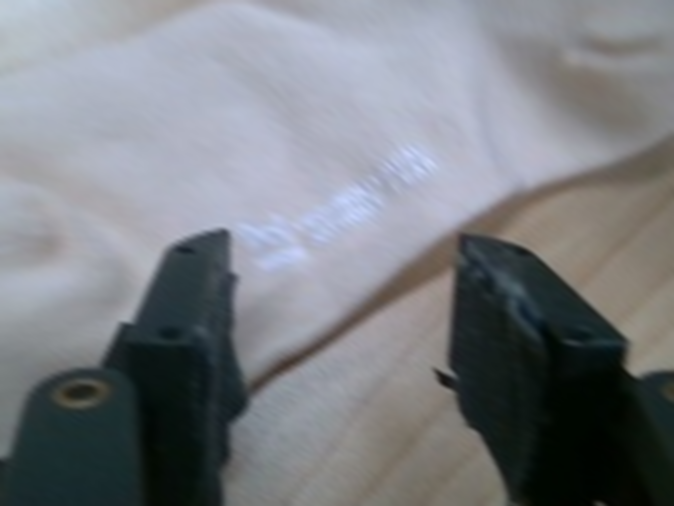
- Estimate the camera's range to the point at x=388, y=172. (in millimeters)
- 143 mm.
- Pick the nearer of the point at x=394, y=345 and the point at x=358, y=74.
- The point at x=394, y=345.
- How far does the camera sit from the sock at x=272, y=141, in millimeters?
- 141 mm.
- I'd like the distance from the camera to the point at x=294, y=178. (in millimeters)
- 137 mm.
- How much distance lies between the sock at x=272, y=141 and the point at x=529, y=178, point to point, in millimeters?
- 59 mm.
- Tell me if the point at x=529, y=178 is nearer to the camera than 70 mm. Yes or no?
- No.
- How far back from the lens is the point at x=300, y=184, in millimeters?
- 137 mm.
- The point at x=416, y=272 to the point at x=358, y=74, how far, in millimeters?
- 49 mm.
